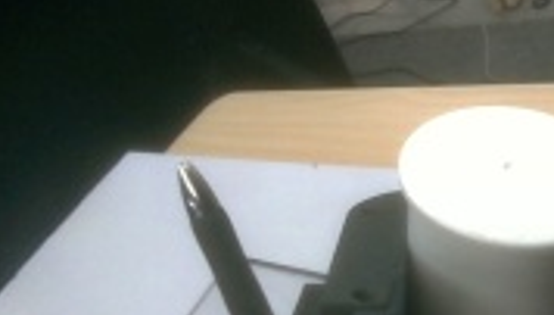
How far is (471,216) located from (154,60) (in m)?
1.357

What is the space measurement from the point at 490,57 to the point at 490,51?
0.030m

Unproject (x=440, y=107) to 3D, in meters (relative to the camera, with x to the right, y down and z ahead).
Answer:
(0.108, -0.033, 0.440)

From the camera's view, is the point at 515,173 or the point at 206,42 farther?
the point at 206,42

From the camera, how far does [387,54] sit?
1905mm

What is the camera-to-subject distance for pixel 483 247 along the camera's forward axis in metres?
0.073

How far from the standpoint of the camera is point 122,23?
1.365 m

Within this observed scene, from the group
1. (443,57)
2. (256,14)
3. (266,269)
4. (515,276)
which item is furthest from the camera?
(443,57)

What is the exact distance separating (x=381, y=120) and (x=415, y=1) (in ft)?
5.542

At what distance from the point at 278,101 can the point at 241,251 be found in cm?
35.8

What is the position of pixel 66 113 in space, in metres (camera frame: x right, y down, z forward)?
(-0.357, -0.074, 1.305)

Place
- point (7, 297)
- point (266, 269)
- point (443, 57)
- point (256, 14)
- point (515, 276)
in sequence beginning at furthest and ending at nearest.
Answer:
1. point (443, 57)
2. point (256, 14)
3. point (7, 297)
4. point (266, 269)
5. point (515, 276)

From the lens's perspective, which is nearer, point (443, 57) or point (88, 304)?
point (88, 304)

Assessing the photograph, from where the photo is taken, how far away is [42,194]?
1269mm

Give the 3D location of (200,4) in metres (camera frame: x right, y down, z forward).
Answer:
(-0.143, -0.304, 1.442)

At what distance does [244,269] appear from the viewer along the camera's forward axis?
0.676 ft

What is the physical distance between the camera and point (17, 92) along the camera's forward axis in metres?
1.257

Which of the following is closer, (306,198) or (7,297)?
(306,198)

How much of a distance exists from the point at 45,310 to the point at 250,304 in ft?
0.932

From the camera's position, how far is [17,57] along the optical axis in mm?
1259

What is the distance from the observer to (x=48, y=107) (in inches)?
50.63

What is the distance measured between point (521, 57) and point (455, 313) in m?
1.635

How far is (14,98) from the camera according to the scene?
49.26 inches
